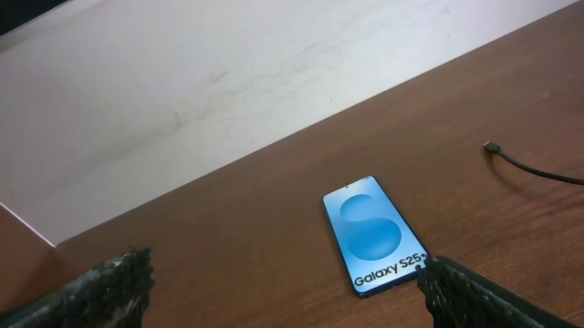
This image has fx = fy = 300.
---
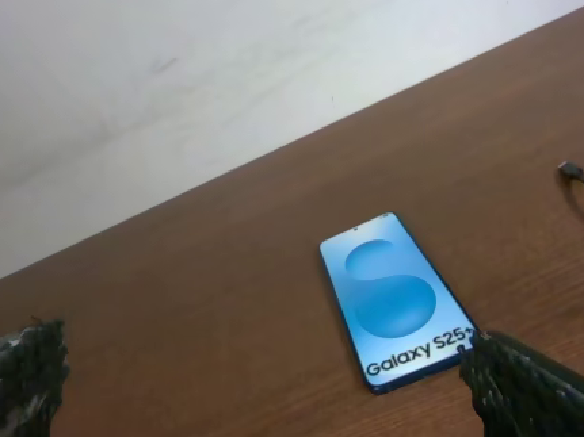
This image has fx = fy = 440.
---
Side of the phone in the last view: right.
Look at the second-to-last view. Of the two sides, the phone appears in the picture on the right.
